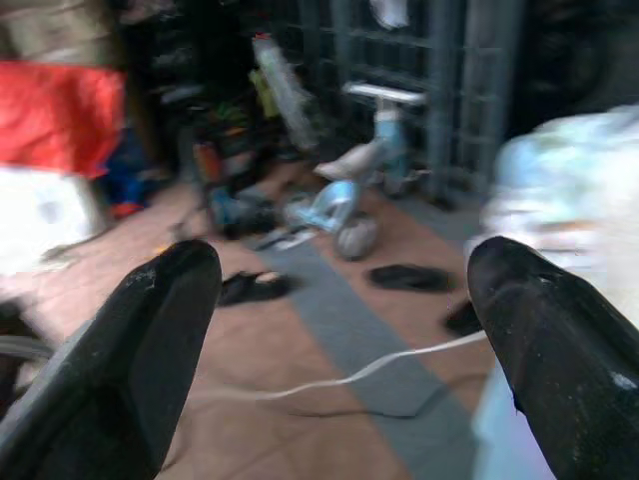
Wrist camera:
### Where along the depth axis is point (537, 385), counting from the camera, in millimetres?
Somewhere near 74 mm.

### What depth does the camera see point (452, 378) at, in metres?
Estimated at 0.933 m.

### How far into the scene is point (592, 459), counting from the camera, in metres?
Roughly 0.061 m.

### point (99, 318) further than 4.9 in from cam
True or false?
False.

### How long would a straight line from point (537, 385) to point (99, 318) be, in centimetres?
It's about 7.9 cm.

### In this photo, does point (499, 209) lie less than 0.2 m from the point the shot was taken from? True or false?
False.

